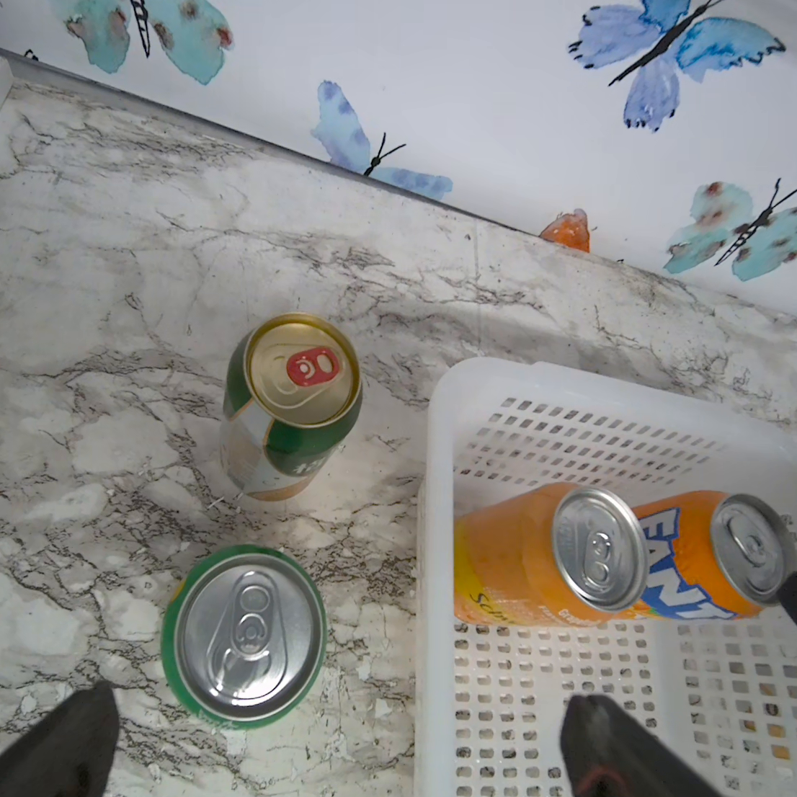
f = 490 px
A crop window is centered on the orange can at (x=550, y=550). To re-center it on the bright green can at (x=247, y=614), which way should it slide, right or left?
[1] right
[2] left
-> 2
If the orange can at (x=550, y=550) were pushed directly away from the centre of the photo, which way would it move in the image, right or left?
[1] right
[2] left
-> 1
